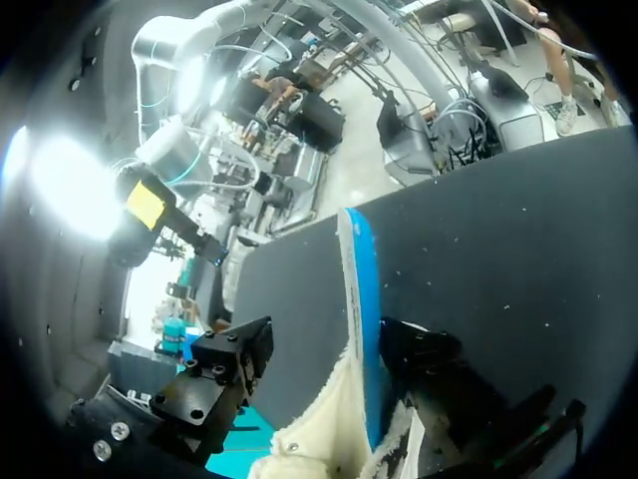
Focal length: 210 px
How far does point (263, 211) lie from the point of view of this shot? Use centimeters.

300.4 centimeters

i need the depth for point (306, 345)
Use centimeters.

26.9 centimeters

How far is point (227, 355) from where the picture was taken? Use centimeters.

6.6 centimeters

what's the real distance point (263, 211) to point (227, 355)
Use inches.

122.7 inches

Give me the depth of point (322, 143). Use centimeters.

198.1 centimeters

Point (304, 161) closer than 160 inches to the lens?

yep

